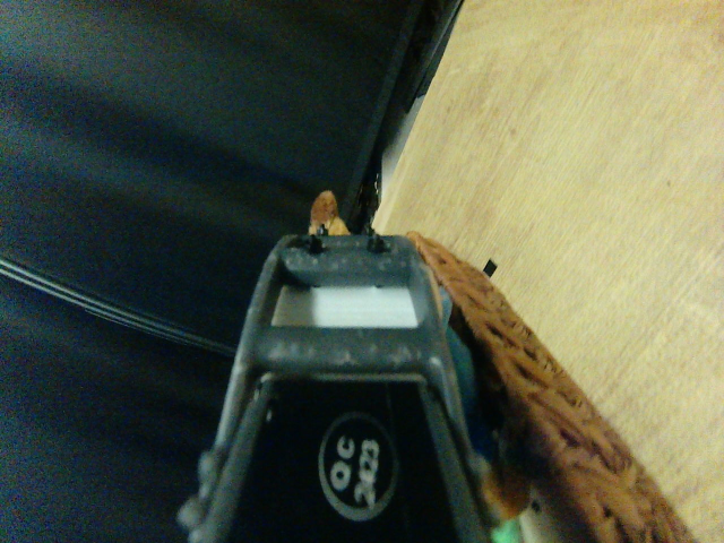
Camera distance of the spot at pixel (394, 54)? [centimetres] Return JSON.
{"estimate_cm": 57}
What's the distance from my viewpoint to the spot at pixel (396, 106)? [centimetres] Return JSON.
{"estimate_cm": 60}
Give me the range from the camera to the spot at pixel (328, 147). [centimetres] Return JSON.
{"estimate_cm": 59}
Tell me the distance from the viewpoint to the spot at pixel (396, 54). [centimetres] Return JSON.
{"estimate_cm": 57}
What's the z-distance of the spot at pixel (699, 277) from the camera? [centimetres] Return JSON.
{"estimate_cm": 14}
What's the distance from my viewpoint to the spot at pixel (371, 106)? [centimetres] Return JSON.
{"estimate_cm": 58}
